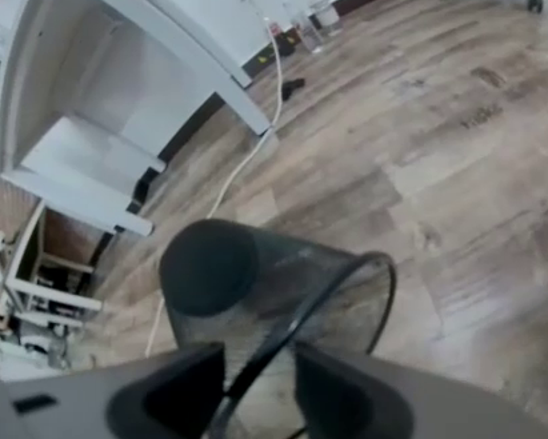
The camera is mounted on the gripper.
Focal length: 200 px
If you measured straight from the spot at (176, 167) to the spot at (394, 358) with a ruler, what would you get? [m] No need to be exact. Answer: My estimate is 1.20m.
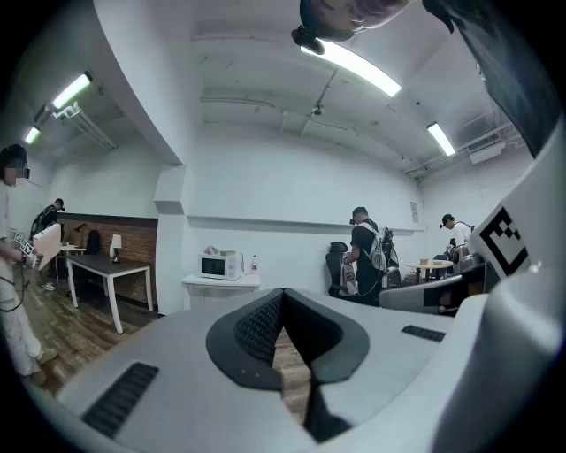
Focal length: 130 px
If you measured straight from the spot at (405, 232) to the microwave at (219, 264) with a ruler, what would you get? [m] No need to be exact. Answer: My estimate is 3.73m.
